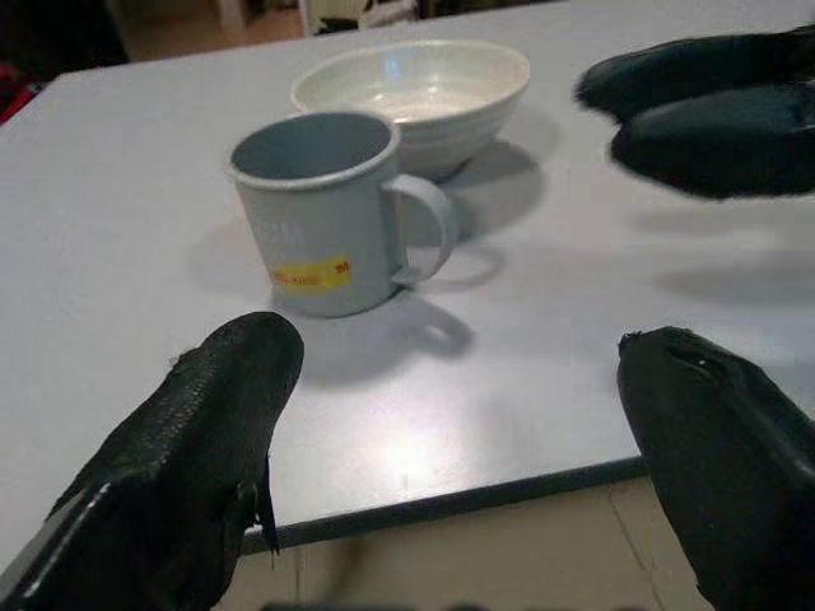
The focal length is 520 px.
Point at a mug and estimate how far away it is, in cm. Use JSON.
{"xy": [318, 178], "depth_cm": 20.5}
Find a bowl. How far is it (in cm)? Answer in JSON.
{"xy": [451, 92], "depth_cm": 38.0}
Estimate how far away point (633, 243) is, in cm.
28.3
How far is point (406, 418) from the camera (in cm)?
21.6
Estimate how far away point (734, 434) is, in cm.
6.7
